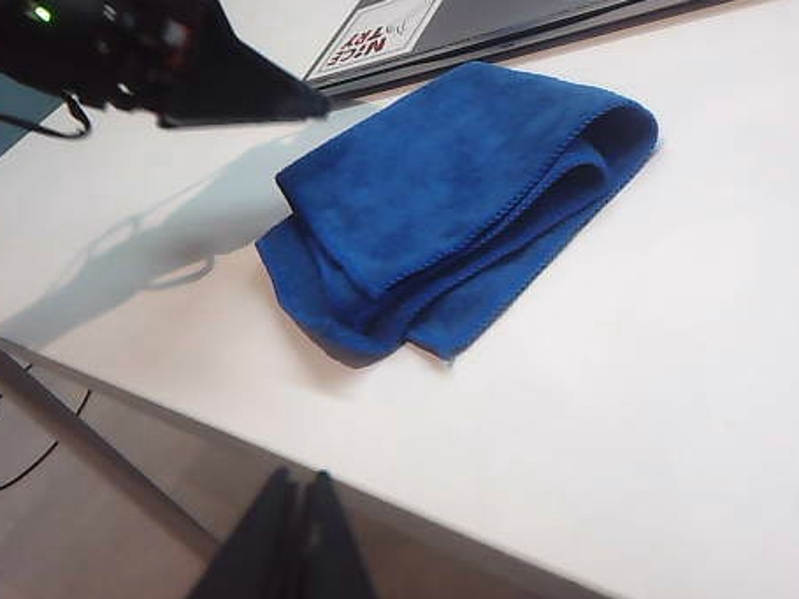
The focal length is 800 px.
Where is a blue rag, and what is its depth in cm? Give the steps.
Location: (432, 211)
Endpoints: (304, 328), (553, 79)
Apparent size = sqrt((553 - 304)^2 + (328 - 79)^2) = 352 px
Real size ≈ 16.2 cm
Depth = focal length * real size / apparent size = 800 * 16.2 / 352 = 36.8 cm
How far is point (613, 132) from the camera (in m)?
0.330
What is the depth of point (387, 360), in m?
0.316
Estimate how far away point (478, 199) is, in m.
0.340
